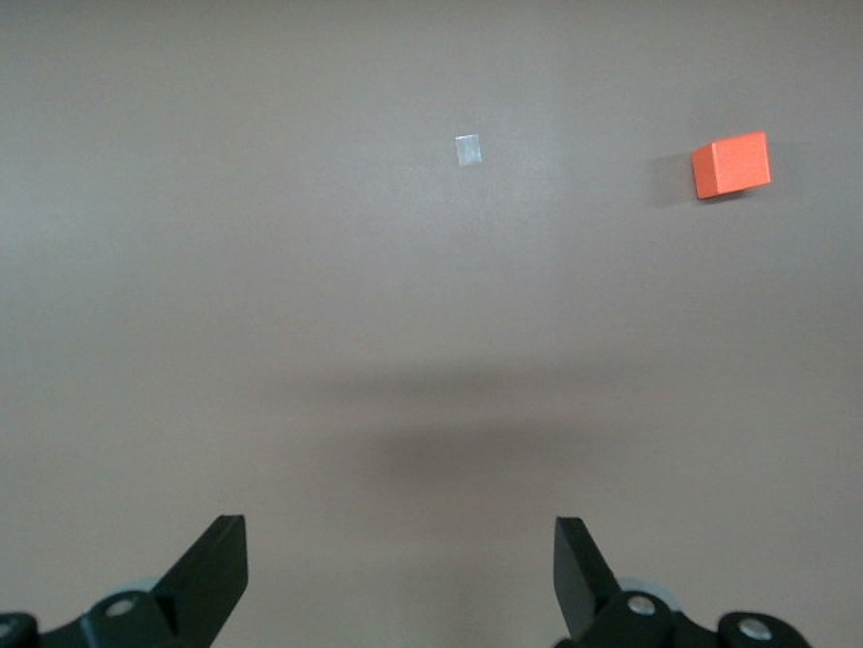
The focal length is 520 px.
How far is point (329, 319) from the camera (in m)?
0.58
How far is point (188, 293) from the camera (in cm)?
58.7
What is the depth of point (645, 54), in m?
0.52
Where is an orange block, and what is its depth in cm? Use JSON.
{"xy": [730, 165], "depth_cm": 49.3}
